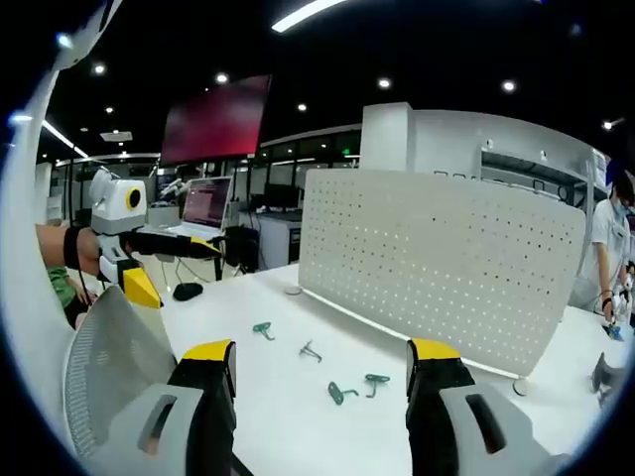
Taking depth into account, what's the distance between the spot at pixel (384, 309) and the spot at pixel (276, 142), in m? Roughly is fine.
~5.38 metres.

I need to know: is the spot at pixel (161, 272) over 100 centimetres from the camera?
Yep.

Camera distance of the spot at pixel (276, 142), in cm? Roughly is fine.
~486 centimetres.

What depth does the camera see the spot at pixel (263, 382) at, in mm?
~285 millimetres.

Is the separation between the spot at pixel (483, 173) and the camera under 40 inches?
Nope.

